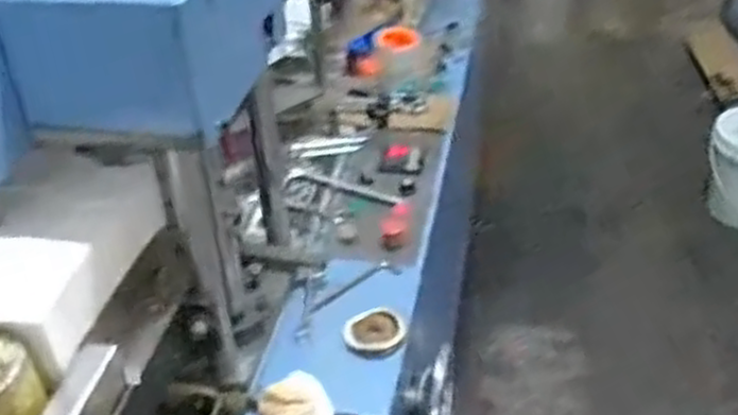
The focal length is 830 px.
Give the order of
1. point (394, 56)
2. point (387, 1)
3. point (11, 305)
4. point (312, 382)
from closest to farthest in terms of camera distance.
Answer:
1. point (11, 305)
2. point (312, 382)
3. point (394, 56)
4. point (387, 1)

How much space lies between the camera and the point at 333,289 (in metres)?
1.12

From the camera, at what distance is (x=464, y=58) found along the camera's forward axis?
67.88 inches

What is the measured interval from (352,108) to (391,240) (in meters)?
0.33

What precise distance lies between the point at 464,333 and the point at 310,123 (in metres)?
0.86

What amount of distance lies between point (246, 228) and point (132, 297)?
374 millimetres

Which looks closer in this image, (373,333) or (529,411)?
(373,333)

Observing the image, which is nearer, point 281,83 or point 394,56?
point 281,83

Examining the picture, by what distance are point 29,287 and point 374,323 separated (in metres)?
0.45

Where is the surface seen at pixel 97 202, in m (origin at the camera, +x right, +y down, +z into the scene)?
(-0.306, -0.006, 0.910)

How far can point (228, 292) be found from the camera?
963mm

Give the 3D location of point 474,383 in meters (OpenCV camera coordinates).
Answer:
(0.252, 0.426, 2.039)

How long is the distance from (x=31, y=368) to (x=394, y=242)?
0.61m

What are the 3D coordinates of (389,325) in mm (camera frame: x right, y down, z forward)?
(25, 149, 1056)

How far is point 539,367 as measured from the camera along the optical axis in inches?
79.26

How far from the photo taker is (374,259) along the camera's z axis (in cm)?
118.1

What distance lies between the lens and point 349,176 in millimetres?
1363

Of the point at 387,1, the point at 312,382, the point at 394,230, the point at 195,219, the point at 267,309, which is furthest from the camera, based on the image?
the point at 387,1

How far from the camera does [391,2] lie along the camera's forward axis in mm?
1853

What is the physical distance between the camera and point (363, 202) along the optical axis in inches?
50.87

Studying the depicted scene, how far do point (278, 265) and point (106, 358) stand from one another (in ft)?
1.37

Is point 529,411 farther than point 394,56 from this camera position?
Yes

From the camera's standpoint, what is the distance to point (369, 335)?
103.5cm
